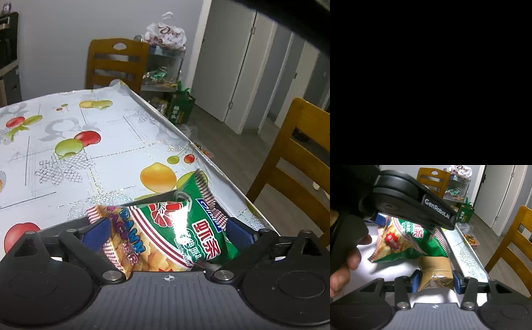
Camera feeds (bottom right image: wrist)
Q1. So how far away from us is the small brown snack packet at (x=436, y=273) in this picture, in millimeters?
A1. roughly 117 mm

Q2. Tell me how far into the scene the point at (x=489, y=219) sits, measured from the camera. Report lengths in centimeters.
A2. roughly 225.9 cm

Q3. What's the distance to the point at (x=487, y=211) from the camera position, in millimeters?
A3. roughly 2293 mm

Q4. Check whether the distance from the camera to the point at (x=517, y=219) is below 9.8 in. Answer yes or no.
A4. no

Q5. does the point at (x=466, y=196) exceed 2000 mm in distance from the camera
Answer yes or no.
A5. no

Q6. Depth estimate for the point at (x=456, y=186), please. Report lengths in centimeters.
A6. roughly 124.2 cm

